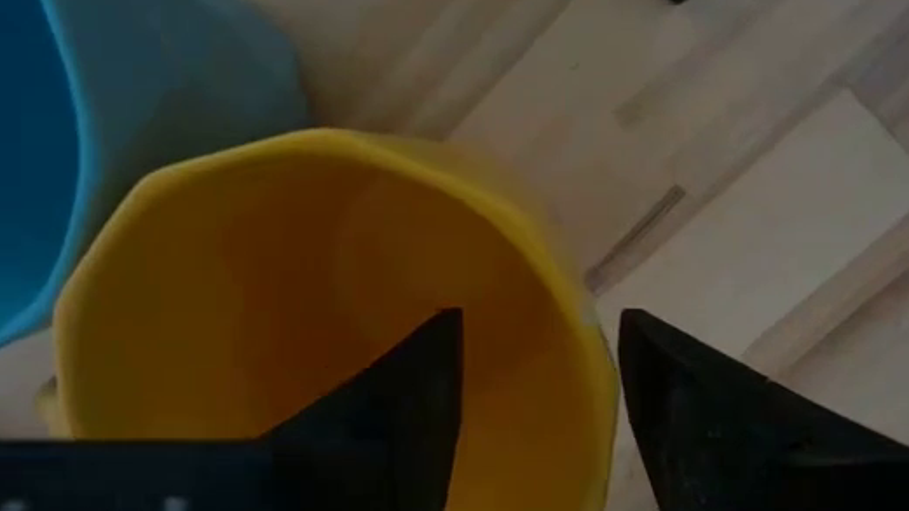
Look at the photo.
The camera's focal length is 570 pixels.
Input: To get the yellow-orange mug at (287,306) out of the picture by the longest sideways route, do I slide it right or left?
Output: right
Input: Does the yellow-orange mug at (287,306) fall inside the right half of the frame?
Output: no
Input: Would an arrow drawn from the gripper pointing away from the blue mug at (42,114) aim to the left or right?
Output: right
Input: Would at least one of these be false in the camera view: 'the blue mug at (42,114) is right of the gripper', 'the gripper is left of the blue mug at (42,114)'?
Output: yes
